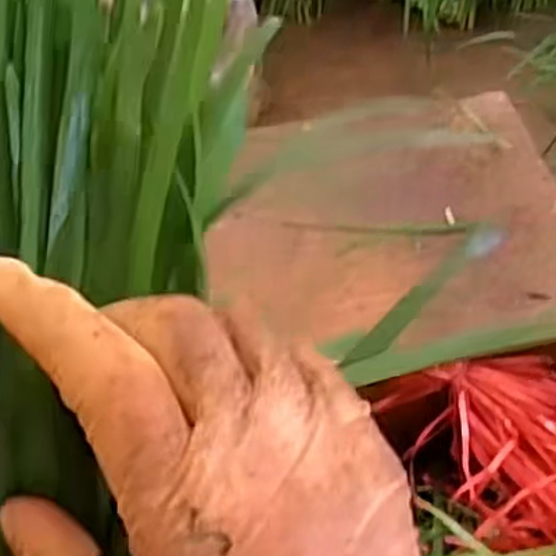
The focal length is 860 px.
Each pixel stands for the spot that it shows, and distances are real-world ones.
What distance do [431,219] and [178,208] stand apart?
1.865 feet

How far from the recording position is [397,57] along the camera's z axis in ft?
4.634

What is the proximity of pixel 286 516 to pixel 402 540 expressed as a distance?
4.2 cm

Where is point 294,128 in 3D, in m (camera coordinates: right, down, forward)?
(0.017, -0.150, 0.877)

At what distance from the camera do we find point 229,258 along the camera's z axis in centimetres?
75.7

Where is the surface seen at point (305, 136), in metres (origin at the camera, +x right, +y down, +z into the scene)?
(0.028, -0.139, 0.860)

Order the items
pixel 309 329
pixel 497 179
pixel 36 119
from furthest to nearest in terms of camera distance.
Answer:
pixel 497 179 → pixel 309 329 → pixel 36 119

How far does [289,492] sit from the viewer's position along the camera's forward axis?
18.9cm

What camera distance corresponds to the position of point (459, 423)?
27.56 inches

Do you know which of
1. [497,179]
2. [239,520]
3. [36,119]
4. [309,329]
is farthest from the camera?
[497,179]

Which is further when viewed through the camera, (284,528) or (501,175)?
(501,175)

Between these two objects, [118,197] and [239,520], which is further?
[118,197]

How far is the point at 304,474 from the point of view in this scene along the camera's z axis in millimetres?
194

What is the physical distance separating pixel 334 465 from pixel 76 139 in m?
0.114

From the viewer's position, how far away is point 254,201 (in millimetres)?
800

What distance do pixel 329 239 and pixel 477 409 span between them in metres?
0.202

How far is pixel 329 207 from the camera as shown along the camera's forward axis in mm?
803

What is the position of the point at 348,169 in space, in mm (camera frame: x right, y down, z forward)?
(68, -103, 827)

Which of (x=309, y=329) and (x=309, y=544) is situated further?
(x=309, y=329)

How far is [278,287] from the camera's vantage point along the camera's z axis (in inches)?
29.31

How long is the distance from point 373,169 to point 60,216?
0.611 m

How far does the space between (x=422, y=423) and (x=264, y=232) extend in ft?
0.723

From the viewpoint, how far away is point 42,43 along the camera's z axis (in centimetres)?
23.7
